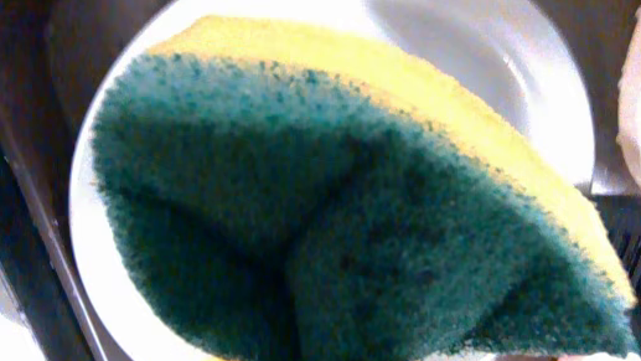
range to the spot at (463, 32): 5.6 inches.
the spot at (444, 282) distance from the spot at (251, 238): 1.3 inches.
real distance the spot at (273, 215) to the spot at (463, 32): 4.5 inches.
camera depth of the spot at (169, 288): 2.8 inches.
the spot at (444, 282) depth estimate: 2.4 inches.
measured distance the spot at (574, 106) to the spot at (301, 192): 5.5 inches.
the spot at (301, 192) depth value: 2.4 inches.
